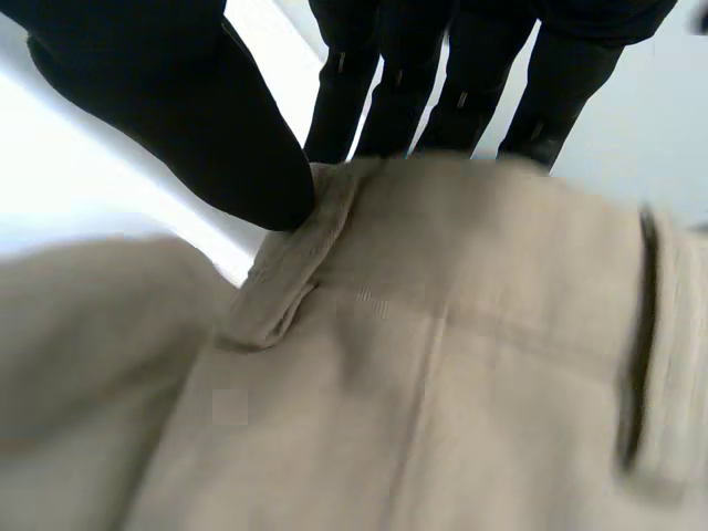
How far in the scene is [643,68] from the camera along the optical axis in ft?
1.865

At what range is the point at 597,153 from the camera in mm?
677

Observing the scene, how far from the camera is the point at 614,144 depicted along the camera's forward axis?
2.181 ft

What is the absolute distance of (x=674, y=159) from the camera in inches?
27.13

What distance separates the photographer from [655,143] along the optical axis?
0.663m

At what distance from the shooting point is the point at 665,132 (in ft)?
2.113

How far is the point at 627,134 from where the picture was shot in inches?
25.69

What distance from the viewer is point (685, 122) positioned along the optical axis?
627 mm

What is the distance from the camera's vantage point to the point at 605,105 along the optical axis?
0.615 metres
